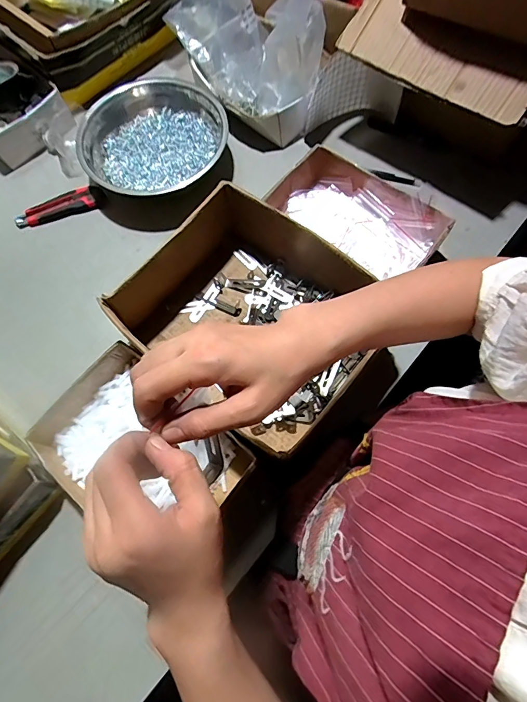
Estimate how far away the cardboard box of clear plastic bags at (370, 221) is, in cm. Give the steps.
Edge pixels: (294, 167), (428, 259)
Real size across the line of sight ≈ 26.4 cm
Size in the image = sqrt((428 - 294)^2 + (259 - 167)^2) = 163 px
Focal length ≈ 390 px
Distance = focal length * real size / size in the image = 390 * 26.4 / 163 = 63.2 cm
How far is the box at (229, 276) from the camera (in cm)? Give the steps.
Edge pixels: (163, 244), (369, 412)
Real size across the line of sight ≈ 37.4 cm
Size in the image = sqrt((369 - 163)^2 + (412 - 244)^2) = 266 px
Distance = focal length * real size / size in the image = 390 * 37.4 / 266 = 54.8 cm
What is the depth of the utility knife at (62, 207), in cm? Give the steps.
Edge pixels: (14, 223), (96, 196)
Real size across the line of sight ≈ 15.3 cm
Size in the image = sqrt((96 - 14)^2 + (223 - 196)^2) = 86 px
Distance = focal length * real size / size in the image = 390 * 15.3 / 86 = 69.4 cm
